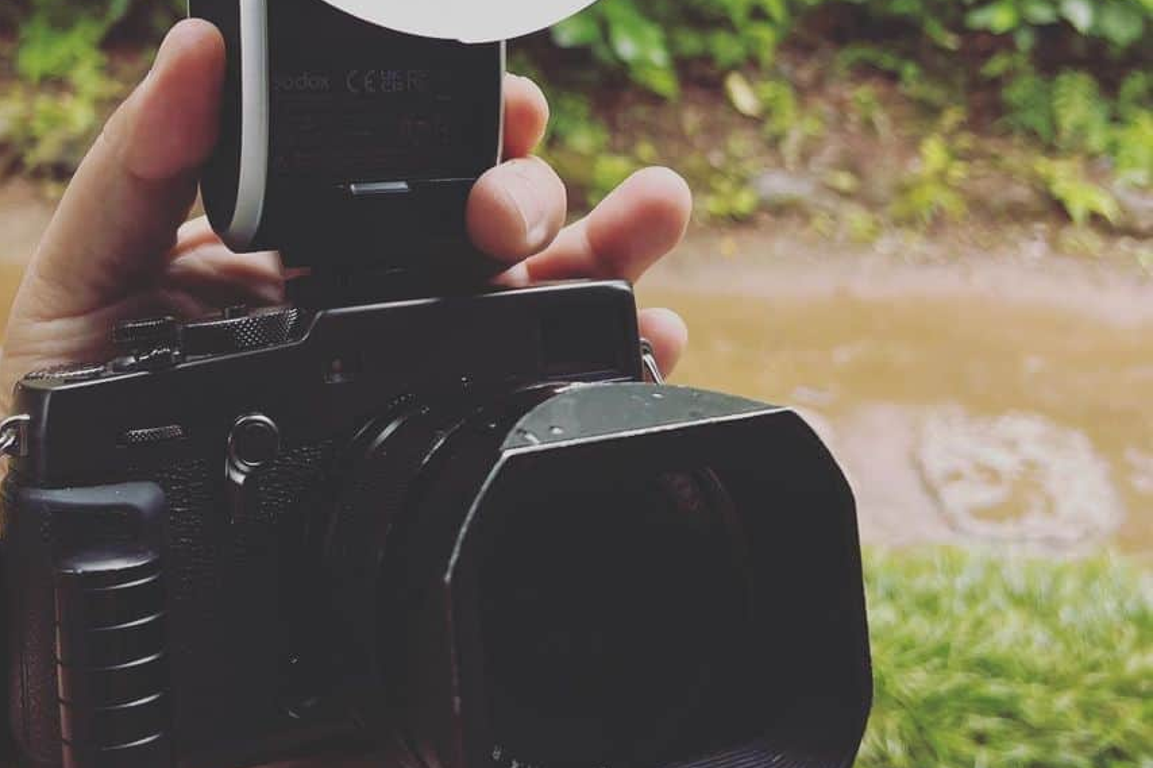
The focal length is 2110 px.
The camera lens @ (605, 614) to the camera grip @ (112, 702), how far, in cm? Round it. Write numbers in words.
Eight centimetres

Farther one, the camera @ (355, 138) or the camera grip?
The camera

